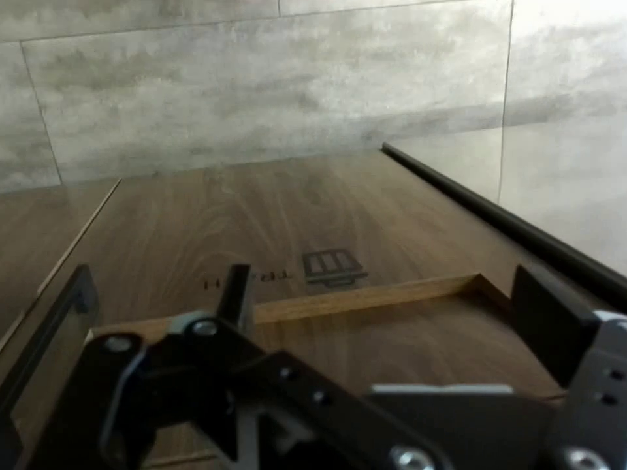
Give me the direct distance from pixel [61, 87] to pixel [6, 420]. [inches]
27.0
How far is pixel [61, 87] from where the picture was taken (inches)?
30.9
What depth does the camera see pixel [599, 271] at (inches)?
15.1
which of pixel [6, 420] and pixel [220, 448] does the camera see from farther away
pixel [6, 420]
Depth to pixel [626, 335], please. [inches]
4.6
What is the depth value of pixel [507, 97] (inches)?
37.7
